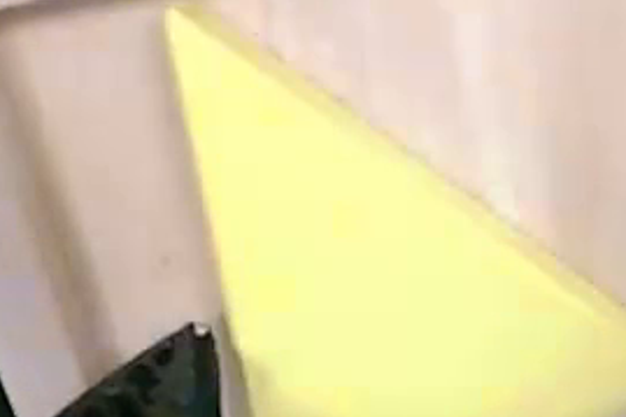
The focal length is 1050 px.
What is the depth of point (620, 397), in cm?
14.2
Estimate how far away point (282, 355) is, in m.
0.139
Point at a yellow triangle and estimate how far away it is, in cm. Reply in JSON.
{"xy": [380, 334], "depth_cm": 13.8}
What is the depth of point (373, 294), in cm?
13.5
